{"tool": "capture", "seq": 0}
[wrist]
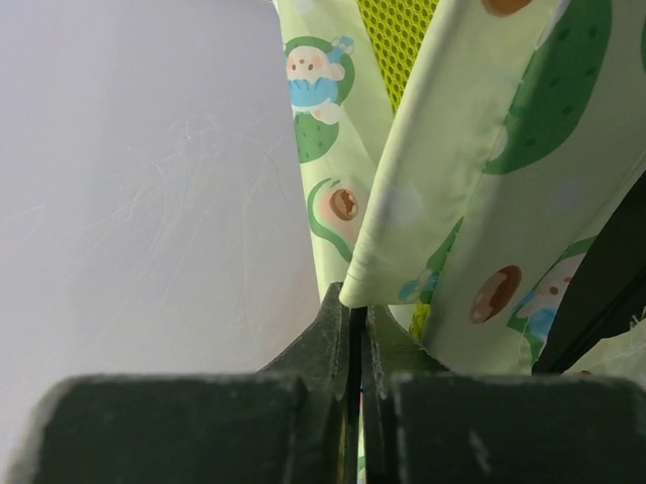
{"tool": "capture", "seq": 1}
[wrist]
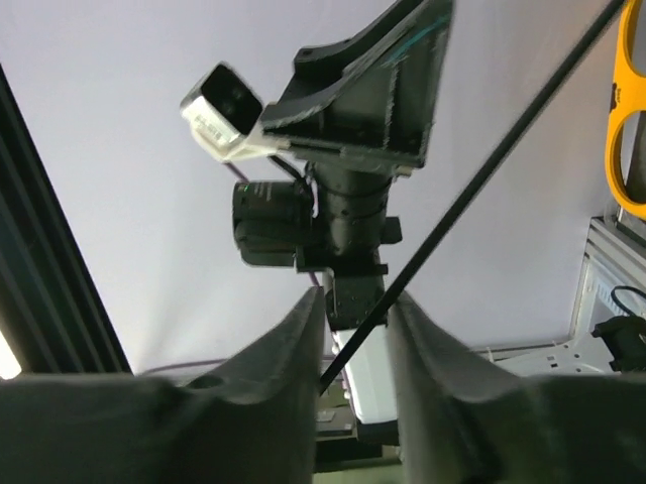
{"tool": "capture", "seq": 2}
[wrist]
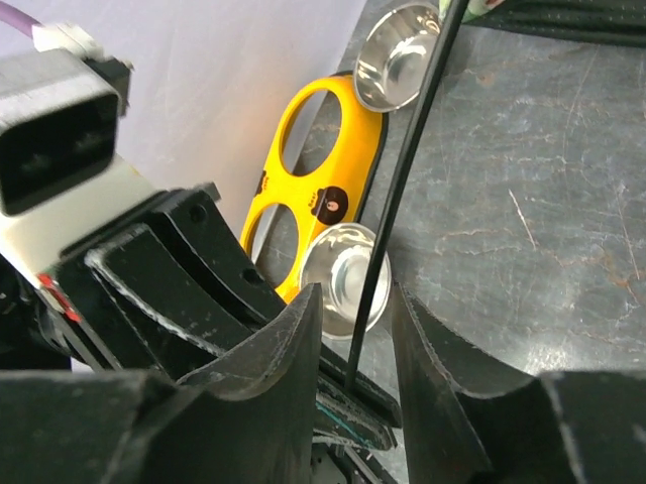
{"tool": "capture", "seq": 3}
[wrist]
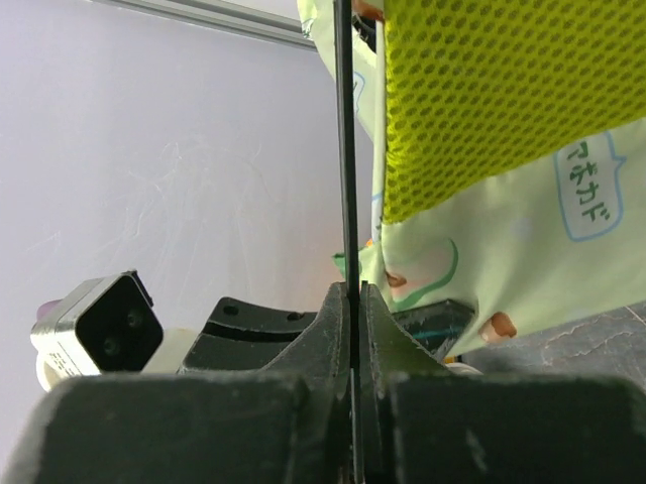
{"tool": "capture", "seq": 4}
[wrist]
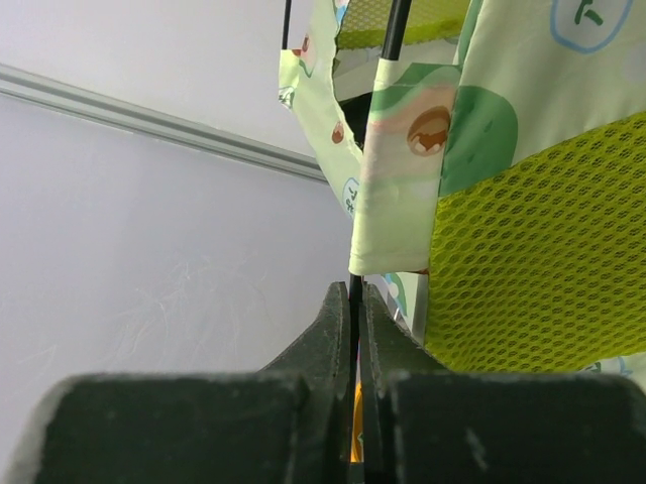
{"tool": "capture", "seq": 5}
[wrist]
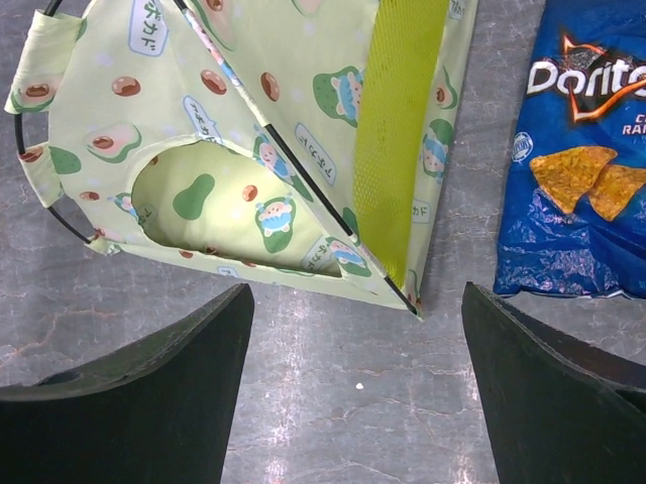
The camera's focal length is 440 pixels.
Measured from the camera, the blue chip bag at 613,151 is 33.4 cm away.
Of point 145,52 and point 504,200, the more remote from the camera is point 504,200.
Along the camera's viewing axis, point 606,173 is 32.9 cm out.
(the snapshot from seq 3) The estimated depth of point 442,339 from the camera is 17.6 cm.
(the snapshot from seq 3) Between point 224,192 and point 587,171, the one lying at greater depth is point 224,192.
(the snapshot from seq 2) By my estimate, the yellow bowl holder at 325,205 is 56.4 cm from the camera.
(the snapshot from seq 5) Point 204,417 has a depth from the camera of 10.7 cm.
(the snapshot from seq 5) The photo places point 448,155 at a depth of 43.9 cm.
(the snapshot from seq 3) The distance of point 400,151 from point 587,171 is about 7.0 cm.
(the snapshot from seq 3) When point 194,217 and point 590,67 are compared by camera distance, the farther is point 194,217.
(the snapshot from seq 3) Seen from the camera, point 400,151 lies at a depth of 12.9 cm.
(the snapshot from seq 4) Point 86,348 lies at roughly 59.0 cm from the camera.
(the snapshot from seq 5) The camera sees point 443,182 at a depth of 43.8 cm.
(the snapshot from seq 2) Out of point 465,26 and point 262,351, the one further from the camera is point 465,26.
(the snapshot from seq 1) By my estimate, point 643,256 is 62.6 cm from the camera.
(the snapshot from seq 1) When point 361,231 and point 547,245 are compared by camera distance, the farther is point 547,245.
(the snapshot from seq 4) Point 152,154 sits 65.7 cm from the camera.
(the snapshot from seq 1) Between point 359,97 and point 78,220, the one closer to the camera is point 359,97.
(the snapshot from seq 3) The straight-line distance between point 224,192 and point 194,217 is 5.7 cm.
